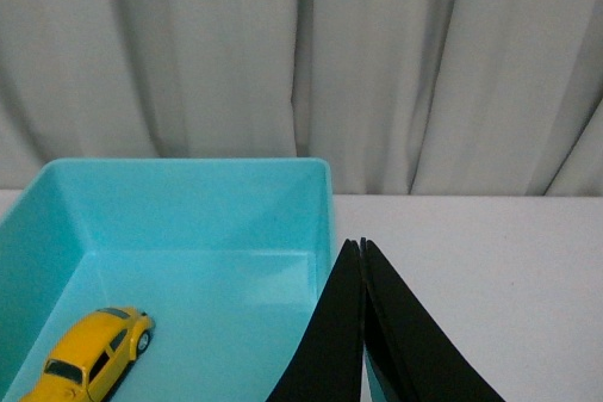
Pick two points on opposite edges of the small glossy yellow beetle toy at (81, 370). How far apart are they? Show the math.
Physical size ≈ 4.9 cm
Endpoints: (53, 350), (112, 392)
Apparent size = √((112 - 53)² + (392 - 350)²) = 72 px
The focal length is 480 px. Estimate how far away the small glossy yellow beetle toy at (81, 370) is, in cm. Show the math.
Depth = focal length × physical size / apparent size = 480 × 4.9 / 72 = 32.7 cm
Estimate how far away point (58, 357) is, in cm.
30.7
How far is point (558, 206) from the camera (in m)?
0.517
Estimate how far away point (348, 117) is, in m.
0.468
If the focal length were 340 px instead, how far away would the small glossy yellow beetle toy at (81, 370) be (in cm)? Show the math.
Depth = focal length × physical size / apparent size = 340 × 4.9 / 72 = 23.1 cm
